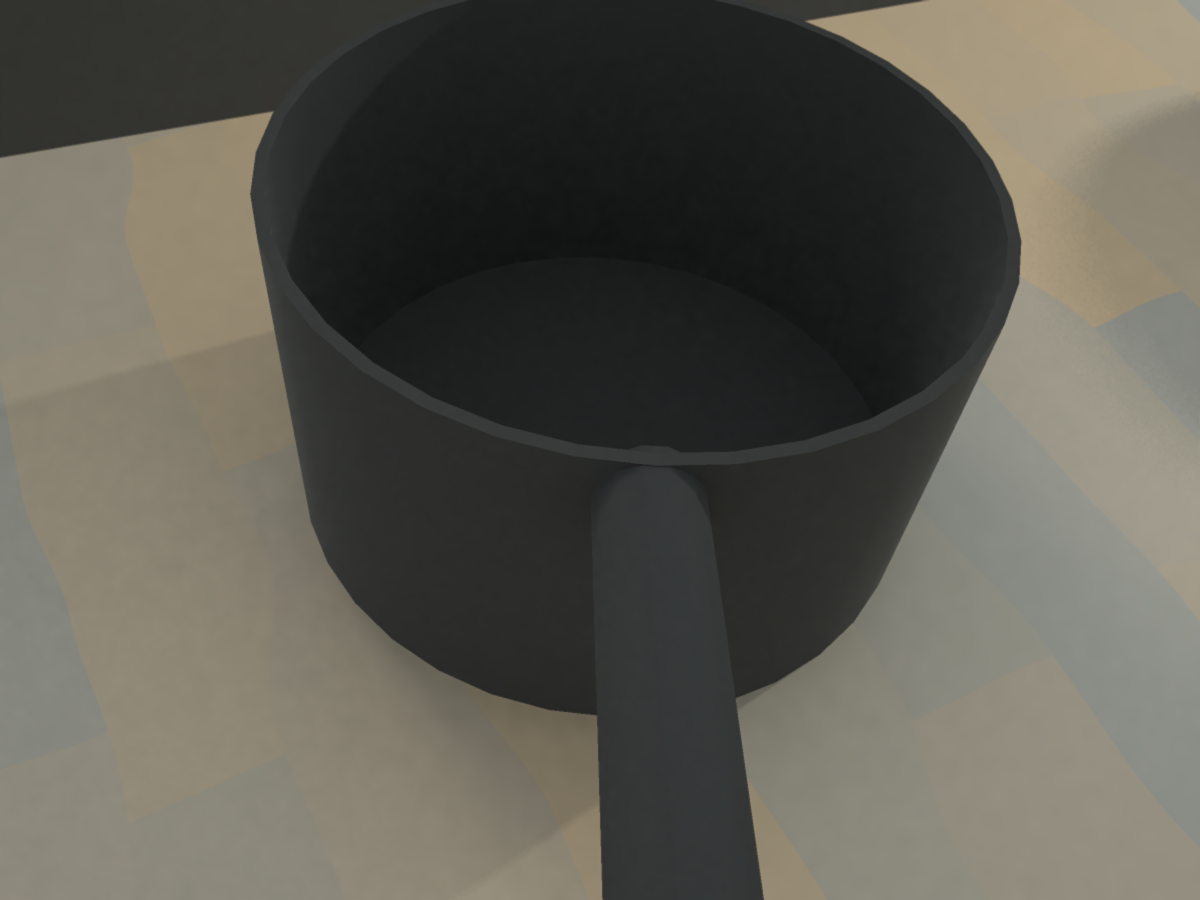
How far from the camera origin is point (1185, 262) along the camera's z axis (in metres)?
0.433

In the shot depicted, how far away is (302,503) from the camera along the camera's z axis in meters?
0.334

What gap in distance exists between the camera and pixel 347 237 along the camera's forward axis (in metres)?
0.339

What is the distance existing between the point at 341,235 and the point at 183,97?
0.454 metres

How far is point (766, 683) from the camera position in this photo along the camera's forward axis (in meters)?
0.308

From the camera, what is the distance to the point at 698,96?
357 mm

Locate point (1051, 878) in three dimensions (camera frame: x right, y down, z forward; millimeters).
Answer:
(101, 96, 282)

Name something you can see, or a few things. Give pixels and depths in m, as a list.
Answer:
- pot (625,312): 0.387 m

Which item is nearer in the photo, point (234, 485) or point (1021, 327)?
point (234, 485)

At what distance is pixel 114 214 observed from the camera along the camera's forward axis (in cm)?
40.3

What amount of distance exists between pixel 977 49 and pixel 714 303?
8.10 inches

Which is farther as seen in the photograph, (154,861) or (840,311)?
(840,311)

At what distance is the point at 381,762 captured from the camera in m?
0.287

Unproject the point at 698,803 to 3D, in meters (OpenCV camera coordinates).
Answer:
(0.013, 0.048, 0.171)

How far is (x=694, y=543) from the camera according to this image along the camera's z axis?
21.4 cm

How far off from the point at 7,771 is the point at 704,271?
0.786 feet

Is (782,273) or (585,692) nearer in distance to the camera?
(585,692)

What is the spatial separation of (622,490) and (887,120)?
0.155 metres
